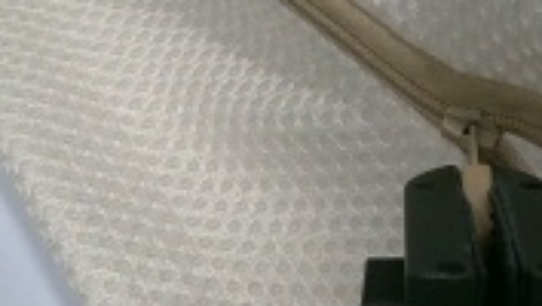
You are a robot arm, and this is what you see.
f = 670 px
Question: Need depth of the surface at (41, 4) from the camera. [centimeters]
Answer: About 16.7 centimeters

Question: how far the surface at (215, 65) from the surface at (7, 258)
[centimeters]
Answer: About 5.8 centimeters

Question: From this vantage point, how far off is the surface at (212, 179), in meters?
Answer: About 0.135 meters

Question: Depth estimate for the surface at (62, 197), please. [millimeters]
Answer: About 137 millimeters

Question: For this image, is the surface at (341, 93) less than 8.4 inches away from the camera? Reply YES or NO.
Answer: YES

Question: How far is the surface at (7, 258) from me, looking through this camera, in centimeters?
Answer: About 14.9 centimeters

